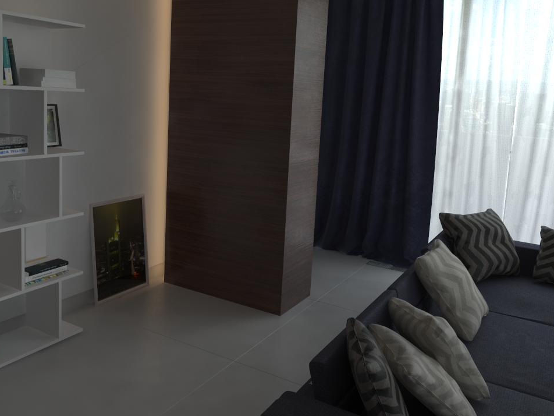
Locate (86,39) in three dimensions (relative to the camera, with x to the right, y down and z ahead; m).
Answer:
(-1.21, -1.07, 3.20)

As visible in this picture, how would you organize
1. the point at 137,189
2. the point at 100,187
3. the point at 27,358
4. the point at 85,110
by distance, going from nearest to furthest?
the point at 27,358, the point at 85,110, the point at 100,187, the point at 137,189

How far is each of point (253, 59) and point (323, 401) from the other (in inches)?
89.9

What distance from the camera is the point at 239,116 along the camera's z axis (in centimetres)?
349

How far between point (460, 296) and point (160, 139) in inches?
96.0

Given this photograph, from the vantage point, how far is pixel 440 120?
445 centimetres

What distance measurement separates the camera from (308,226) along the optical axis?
3762 mm

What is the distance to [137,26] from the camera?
3545 millimetres

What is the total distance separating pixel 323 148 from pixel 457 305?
8.55 feet

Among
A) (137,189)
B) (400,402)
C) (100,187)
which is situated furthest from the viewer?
(137,189)

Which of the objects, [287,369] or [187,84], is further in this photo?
[187,84]

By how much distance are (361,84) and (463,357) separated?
10.4 feet

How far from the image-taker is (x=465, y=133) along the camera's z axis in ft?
14.5

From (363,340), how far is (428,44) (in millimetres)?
3313

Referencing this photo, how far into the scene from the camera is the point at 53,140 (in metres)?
3.09

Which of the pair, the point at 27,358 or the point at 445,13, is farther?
the point at 445,13

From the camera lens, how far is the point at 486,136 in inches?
168

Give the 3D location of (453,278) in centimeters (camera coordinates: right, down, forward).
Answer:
(91, 36, 270)

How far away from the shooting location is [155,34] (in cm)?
370

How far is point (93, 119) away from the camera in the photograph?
3.36 m

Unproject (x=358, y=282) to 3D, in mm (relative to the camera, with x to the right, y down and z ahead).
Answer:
(667, 605, 4294)

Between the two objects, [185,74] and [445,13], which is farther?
[445,13]

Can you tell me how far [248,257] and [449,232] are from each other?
4.56ft
